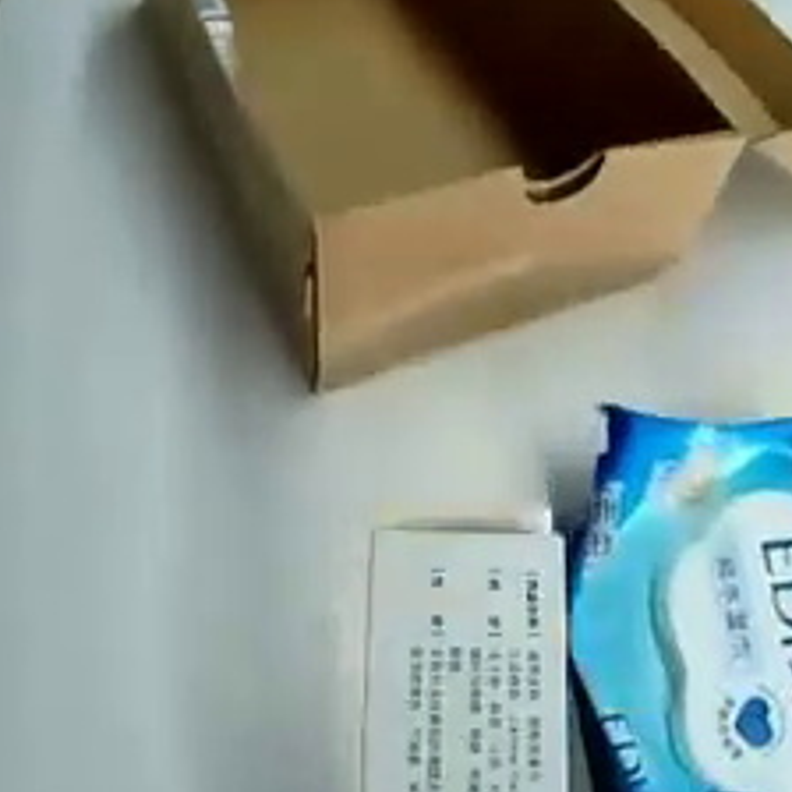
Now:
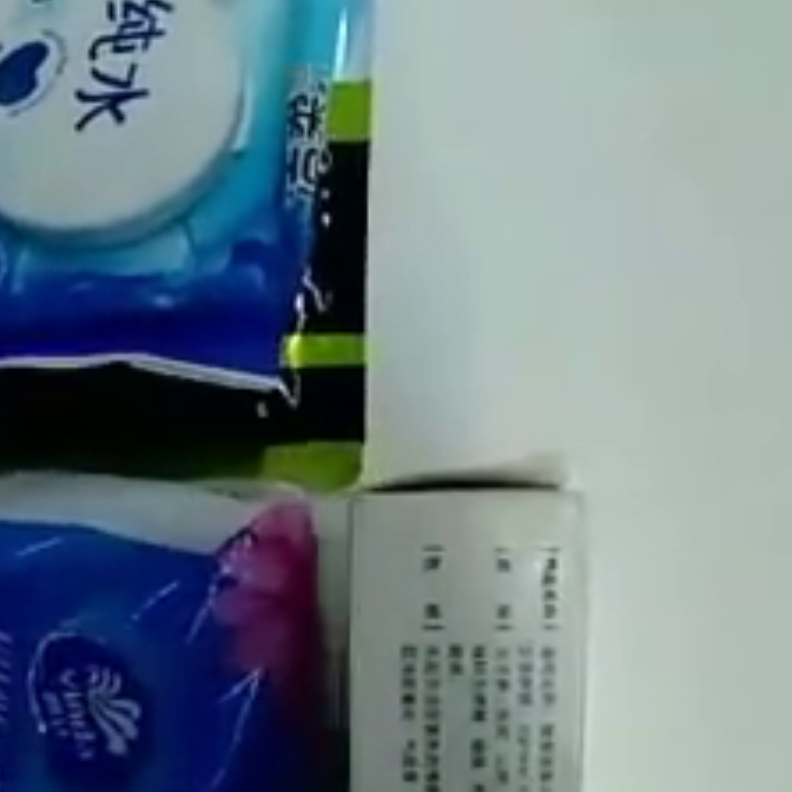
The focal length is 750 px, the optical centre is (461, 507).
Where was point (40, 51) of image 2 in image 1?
[763, 704]
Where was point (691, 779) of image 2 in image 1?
out of view
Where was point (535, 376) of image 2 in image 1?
out of view
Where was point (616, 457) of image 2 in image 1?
out of view
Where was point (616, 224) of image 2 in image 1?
out of view
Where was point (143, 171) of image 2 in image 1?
out of view
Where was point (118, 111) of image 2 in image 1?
out of view
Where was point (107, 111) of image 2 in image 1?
out of view
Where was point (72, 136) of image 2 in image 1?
out of view
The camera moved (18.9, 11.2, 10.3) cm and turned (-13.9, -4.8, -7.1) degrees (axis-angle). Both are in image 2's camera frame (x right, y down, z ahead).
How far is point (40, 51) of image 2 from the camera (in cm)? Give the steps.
Match in image 1: (763, 704)
Lens distortion: too large to triangulate
Depth by eye ≈ 11.1 cm
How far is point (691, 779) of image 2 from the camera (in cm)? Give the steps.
Match in image 1: out of view, so can't triangulate
Depth by eye ≈ 14.7 cm
